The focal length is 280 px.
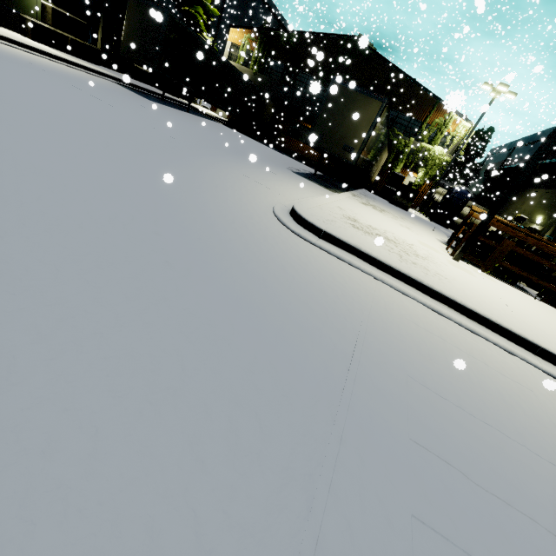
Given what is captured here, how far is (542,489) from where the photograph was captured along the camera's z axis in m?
2.30

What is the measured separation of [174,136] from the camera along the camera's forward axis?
921 cm

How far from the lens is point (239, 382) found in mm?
2012

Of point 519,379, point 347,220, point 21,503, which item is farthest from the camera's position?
point 347,220

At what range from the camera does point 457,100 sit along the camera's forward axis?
6.78 feet

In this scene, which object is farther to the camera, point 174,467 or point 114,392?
point 114,392

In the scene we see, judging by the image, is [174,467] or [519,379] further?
[519,379]

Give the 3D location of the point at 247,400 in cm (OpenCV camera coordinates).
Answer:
(-21, 84, 192)

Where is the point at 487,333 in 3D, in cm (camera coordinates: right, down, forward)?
(363, 96, 482)

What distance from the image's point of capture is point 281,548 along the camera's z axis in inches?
51.9

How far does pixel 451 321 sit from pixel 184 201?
4.96 m

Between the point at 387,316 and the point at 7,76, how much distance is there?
1062cm

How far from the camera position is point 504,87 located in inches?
773

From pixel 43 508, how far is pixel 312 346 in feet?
6.73

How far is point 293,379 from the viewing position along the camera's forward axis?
2.25 metres

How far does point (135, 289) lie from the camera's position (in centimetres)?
239

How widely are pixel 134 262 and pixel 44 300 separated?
849mm

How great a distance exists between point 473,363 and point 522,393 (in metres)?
0.65

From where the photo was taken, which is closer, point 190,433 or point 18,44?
point 190,433

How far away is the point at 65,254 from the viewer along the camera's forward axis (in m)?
2.42

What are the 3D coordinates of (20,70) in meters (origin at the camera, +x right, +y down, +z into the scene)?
(-7.77, -6.25, 8.39)

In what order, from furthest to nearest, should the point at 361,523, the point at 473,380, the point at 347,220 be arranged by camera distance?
the point at 347,220 > the point at 473,380 > the point at 361,523

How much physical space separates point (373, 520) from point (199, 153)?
9.16m
